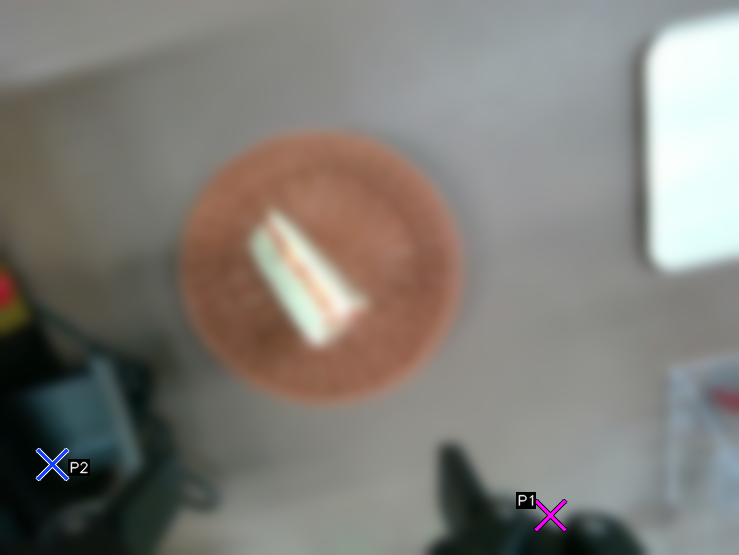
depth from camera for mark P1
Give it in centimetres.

approx. 62.6 cm

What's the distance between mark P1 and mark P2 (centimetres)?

approx. 62.7 cm

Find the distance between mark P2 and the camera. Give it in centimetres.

approx. 48.2 cm

